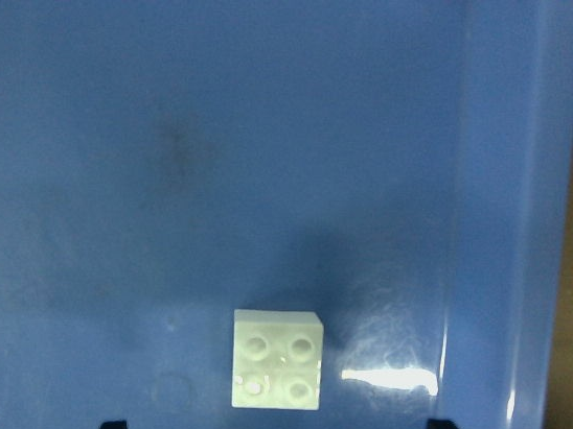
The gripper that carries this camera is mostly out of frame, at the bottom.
sideways move to the blue tray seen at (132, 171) - left by 2.4 inches
end effector advance needed to reach the block - 1.6 inches
fingertip plane to the blue tray - 2.6 inches
gripper-frame vertical shift to the blue tray - up by 3.4 inches
